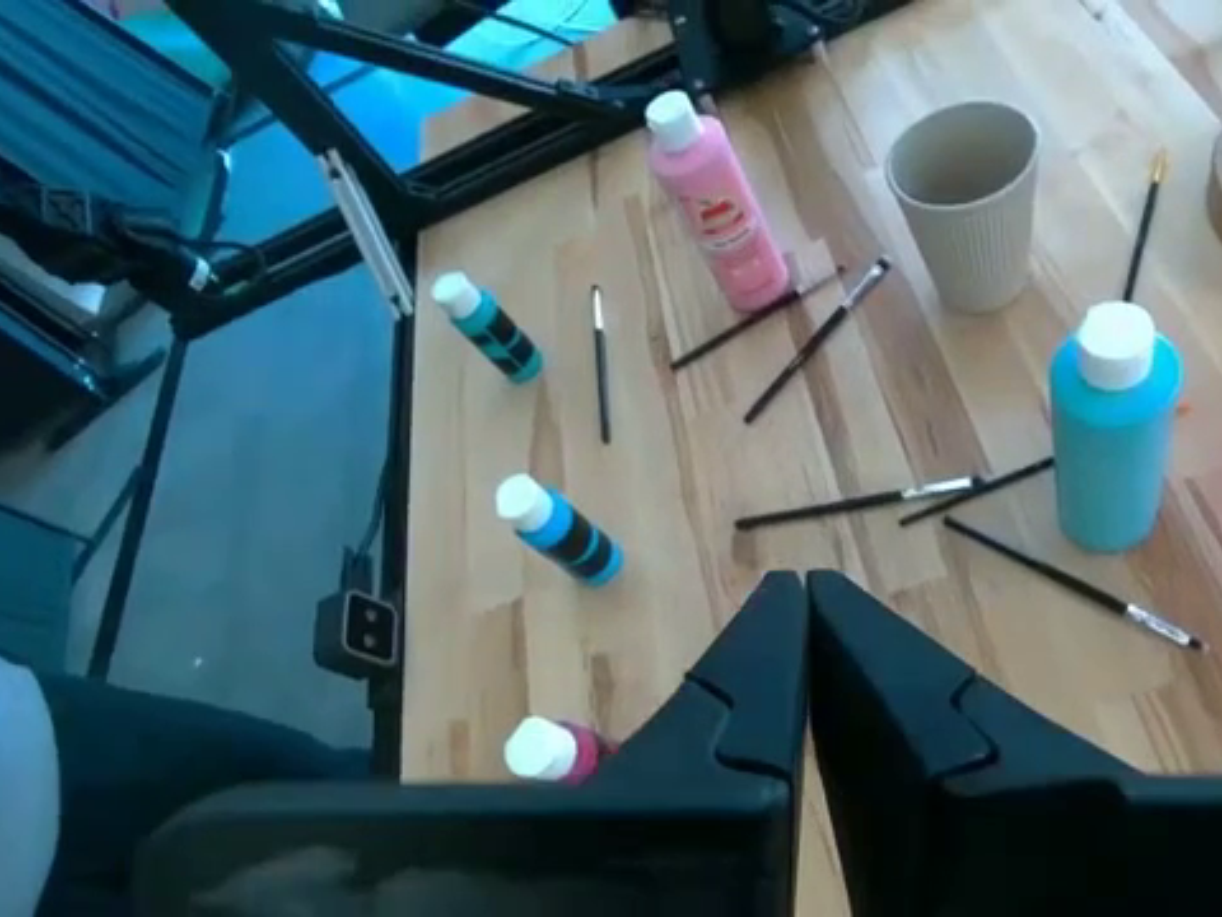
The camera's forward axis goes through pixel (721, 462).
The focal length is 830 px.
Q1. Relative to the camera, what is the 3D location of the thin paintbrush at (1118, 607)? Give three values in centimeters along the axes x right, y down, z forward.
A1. (19.2, 7.5, 41.5)

